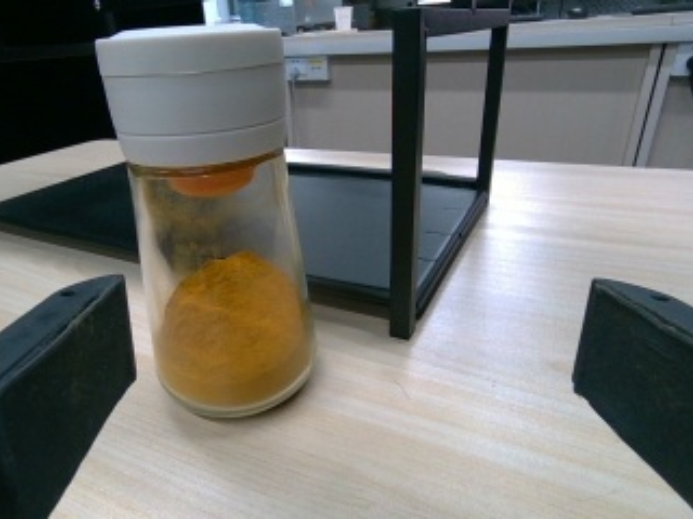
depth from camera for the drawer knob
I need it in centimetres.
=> Not found.
Distance of point (525,427) relative to point (161,65) (centimetres)?
=> 17.5 centimetres.
What depth does the camera see the spice jar at (centimetres)?
=> 14.7 centimetres.
